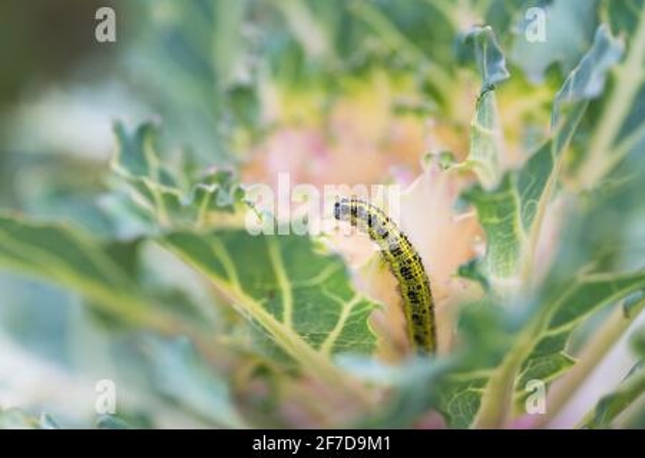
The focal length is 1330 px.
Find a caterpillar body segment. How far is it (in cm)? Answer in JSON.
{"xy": [399, 268], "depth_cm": 23.1}
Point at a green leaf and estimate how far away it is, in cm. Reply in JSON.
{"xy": [538, 175], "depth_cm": 22.4}
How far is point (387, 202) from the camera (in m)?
0.240
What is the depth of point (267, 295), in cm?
23.1
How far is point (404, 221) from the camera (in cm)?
24.0
